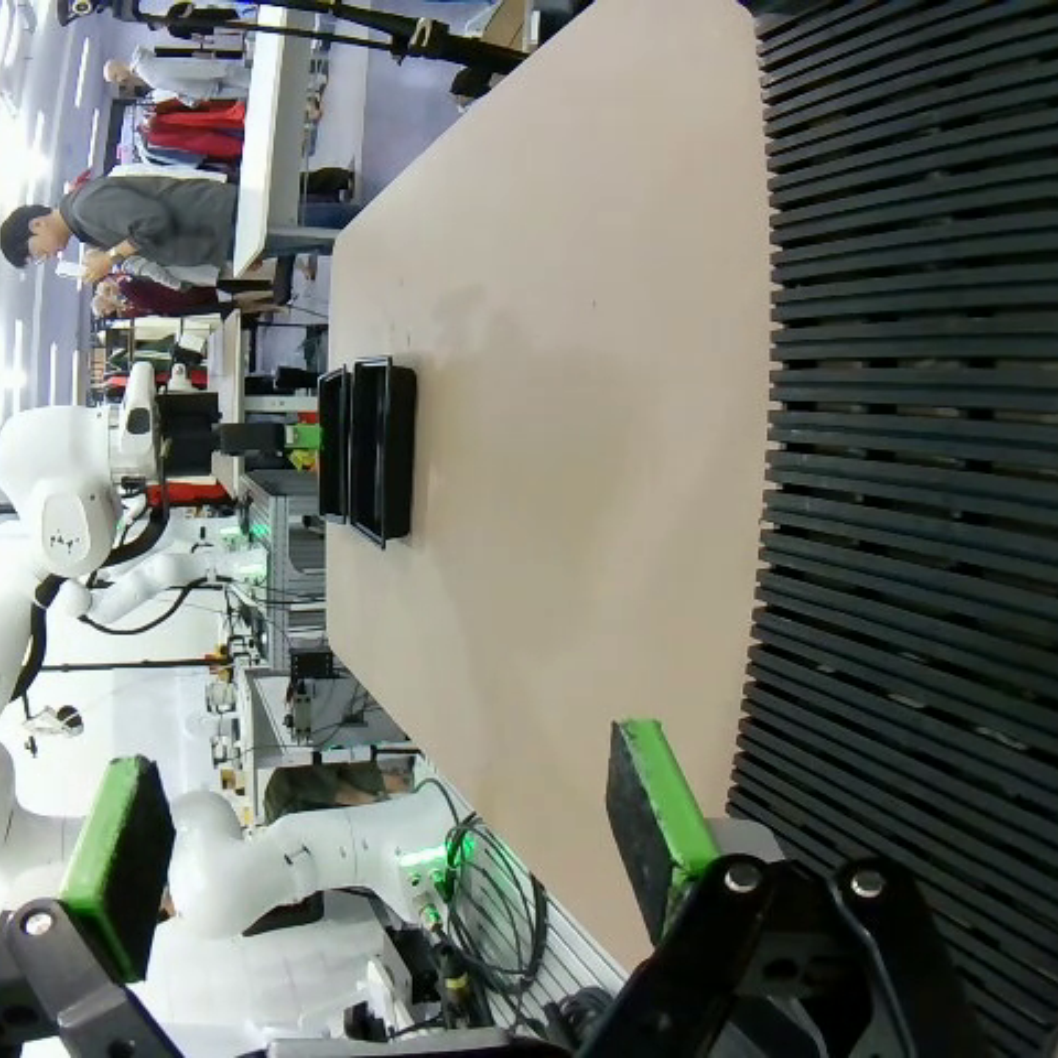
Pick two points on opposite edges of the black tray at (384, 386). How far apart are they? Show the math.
True size: about 19.3 cm
Opposite edges: (382, 358), (382, 545)
Size in the image = 545 - 358 = 187 px
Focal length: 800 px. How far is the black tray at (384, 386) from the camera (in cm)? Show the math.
Distance from the camera = focal length * true size / size in the image = 800 * 19.3 / 187 = 82.6 cm
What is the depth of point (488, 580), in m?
0.615
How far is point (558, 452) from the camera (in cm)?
50.5
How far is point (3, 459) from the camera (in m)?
0.726
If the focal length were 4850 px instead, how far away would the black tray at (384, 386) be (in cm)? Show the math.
Distance from the camera = focal length * true size / size in the image = 4850 * 19.3 / 187 = 500.6 cm
